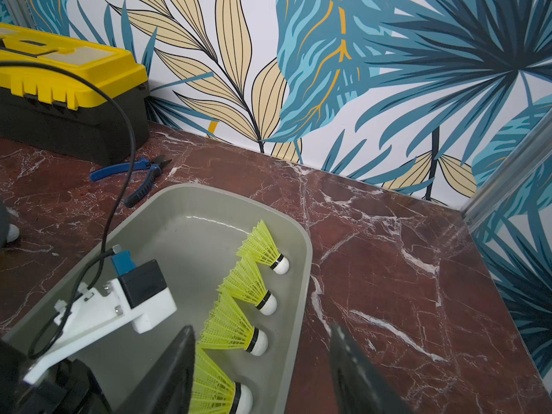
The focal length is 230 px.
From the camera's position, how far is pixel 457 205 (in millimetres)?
608

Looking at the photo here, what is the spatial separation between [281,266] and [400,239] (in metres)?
0.266

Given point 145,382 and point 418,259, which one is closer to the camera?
point 145,382

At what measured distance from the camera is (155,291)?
0.181 meters

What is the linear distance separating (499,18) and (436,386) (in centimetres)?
53.6

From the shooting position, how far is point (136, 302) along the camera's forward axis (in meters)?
0.169

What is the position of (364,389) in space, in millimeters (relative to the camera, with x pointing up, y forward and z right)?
(-47, 66, 24)

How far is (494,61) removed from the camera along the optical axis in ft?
1.439

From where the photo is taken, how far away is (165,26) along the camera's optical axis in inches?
20.12

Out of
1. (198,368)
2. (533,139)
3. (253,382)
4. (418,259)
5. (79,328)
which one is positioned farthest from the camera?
(533,139)

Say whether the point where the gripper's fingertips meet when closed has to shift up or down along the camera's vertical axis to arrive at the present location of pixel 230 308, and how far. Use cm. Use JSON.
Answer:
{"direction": "down", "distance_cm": 6.2}

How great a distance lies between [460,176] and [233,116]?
561mm

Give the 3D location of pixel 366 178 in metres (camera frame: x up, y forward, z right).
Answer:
(0.069, 0.621, 0.234)

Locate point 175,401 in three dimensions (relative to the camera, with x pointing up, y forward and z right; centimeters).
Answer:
(-5.9, 7.4, -3.3)

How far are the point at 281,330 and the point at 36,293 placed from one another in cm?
32.3

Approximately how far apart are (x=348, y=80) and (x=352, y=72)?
16 millimetres

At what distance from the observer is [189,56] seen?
53.7cm

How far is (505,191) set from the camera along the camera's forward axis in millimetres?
528

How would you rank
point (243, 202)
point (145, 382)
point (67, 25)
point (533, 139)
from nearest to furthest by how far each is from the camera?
1. point (145, 382)
2. point (243, 202)
3. point (533, 139)
4. point (67, 25)

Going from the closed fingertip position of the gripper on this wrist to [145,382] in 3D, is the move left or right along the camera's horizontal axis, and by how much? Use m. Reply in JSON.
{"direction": "left", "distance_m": 0.032}

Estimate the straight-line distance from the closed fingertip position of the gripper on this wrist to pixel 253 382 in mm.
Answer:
217

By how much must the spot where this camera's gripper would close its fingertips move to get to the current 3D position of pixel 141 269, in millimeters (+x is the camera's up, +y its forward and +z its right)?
(4, 83, -102)

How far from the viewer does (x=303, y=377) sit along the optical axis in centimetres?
28.0

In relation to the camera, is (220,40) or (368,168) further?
(368,168)

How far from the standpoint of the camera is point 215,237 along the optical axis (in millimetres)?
391

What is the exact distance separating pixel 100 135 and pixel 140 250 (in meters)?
0.233

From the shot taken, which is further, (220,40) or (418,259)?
(220,40)
